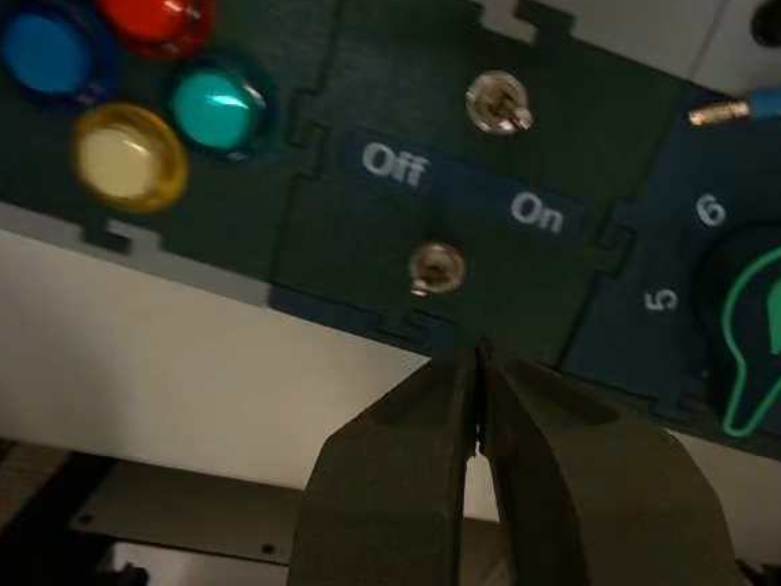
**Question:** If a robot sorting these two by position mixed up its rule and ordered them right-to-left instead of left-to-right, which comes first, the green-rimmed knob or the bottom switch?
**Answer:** the green-rimmed knob

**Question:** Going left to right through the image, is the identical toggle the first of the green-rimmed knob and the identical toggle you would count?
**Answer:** yes

